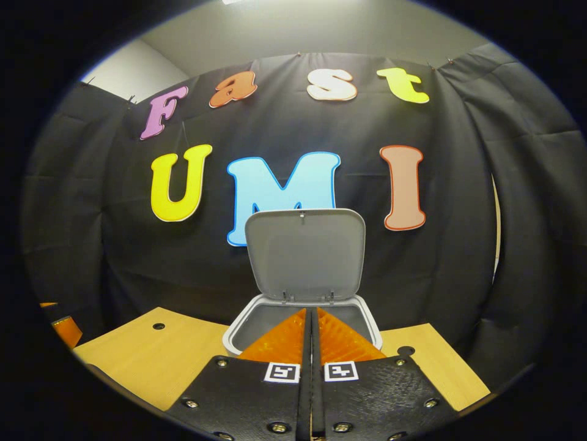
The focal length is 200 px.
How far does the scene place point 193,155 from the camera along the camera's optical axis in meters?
0.605

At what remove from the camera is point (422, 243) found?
518 mm

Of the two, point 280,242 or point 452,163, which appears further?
point 452,163

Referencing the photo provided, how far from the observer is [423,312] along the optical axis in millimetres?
512

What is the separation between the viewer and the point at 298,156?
1.814ft

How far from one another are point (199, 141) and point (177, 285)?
614 millimetres

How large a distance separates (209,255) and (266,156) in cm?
39.9

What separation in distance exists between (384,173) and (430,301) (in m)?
0.530

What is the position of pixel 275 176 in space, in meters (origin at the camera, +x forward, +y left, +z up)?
(0.557, 0.054, 0.145)

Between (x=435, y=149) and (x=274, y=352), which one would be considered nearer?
(x=274, y=352)

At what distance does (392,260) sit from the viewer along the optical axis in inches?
20.84

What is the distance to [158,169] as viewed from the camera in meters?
0.622

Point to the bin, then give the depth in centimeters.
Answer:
(260, 324), 30.7 centimeters

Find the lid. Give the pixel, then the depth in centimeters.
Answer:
(304, 254), 32.3 centimeters

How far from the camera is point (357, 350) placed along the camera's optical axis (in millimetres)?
78

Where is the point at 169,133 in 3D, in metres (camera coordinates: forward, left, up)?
(0.633, 0.542, 0.424)

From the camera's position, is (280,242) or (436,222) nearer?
(280,242)

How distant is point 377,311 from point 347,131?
669mm

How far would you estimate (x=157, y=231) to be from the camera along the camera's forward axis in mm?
621
